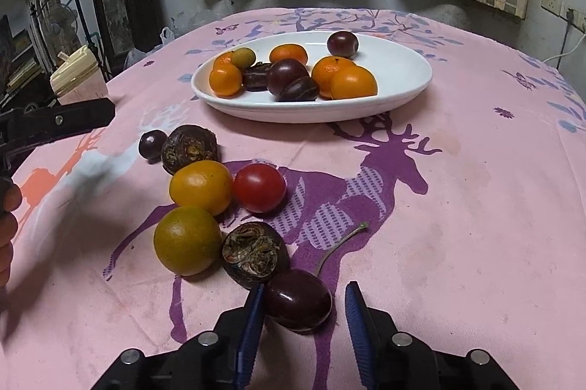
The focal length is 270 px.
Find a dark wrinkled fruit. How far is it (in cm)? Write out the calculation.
Position in the image: (255, 255)
Edges: (226, 270), (280, 236)
Apparent span = √((280 - 226)² + (270 - 236)²) = 64 px
Real span ≈ 3.3 cm
Distance from the camera = focal length · real span / apparent span = 270 · 3.3 / 64 = 13.9 cm
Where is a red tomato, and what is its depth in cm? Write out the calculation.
Position in the image: (260, 188)
Edges: (232, 188), (287, 188)
Apparent span = 287 - 232 = 55 px
Real span ≈ 3.3 cm
Distance from the camera = focal length · real span / apparent span = 270 · 3.3 / 55 = 16.2 cm
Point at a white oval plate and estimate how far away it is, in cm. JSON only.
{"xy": [404, 70], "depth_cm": 25.3}
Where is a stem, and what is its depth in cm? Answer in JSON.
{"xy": [331, 250], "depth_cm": 14.5}
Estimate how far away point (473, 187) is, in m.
0.163
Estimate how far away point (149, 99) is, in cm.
29.7
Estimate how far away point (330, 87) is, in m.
0.192
